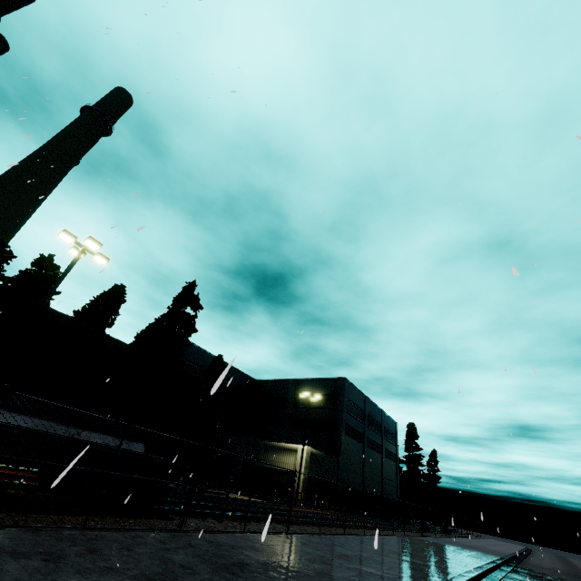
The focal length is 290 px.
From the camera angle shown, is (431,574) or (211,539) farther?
(431,574)

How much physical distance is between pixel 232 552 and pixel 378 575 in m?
3.73

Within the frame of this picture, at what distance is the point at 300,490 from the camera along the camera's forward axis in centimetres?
2756

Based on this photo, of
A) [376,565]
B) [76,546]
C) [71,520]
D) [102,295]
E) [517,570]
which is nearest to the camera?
[76,546]

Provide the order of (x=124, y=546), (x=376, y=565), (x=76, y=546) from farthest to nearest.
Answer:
(x=376, y=565), (x=124, y=546), (x=76, y=546)

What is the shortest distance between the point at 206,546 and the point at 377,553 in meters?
7.39

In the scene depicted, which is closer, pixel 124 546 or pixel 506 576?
pixel 124 546

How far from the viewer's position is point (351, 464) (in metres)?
37.2

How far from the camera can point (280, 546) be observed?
8242mm

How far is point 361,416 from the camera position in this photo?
43531 millimetres

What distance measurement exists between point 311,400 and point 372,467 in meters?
14.0

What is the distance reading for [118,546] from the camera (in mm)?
5285

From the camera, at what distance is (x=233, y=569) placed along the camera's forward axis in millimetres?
5305

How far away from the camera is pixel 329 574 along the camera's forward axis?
634 cm

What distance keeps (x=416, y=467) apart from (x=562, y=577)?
185 ft

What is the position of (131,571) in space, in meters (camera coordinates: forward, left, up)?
(4.25, 2.33, -4.11)

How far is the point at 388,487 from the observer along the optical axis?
46844mm

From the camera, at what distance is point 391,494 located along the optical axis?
156ft

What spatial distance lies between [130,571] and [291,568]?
11.6 ft

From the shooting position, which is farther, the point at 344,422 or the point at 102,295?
the point at 344,422

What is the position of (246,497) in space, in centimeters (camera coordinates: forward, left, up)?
(2941, 446, -2091)

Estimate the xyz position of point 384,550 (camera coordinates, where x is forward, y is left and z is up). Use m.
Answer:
(11.48, -3.71, -10.28)

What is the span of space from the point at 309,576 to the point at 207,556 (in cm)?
207
